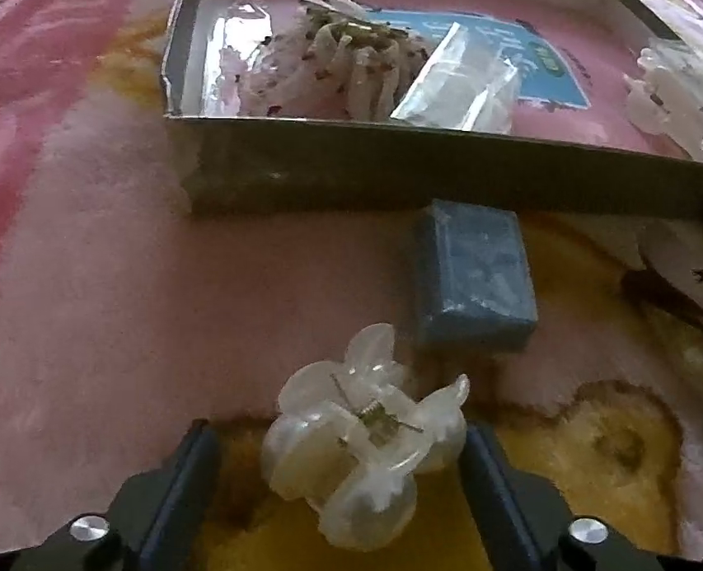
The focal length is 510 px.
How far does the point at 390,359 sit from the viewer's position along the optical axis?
0.388 ft

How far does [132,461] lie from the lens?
11.3cm

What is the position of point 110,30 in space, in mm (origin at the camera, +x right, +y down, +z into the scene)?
(-130, -141, 229)

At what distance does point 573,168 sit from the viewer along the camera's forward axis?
163 millimetres

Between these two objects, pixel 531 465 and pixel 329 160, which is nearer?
pixel 531 465

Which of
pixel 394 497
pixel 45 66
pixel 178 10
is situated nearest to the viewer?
pixel 394 497

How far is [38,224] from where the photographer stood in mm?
150

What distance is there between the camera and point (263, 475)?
0.352 feet

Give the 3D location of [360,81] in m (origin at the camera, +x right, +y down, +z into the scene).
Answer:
(0.004, -0.075, 0.176)

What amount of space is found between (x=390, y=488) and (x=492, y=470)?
21mm

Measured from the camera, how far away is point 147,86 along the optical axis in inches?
7.97

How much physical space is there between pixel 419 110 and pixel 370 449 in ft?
0.409

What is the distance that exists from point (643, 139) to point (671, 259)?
0.405 feet

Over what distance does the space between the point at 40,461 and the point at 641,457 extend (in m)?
0.172

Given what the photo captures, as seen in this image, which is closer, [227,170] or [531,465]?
[531,465]

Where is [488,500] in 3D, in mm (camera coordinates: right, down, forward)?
(27, 42, 91)

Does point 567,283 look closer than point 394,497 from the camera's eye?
No

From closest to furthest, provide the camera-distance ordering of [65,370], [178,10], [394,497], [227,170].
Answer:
[394,497] → [65,370] → [227,170] → [178,10]

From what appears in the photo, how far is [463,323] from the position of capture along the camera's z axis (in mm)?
127

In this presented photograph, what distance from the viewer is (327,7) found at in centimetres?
18.7

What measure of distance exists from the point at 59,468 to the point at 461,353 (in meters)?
0.116

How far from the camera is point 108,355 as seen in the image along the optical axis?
128 millimetres
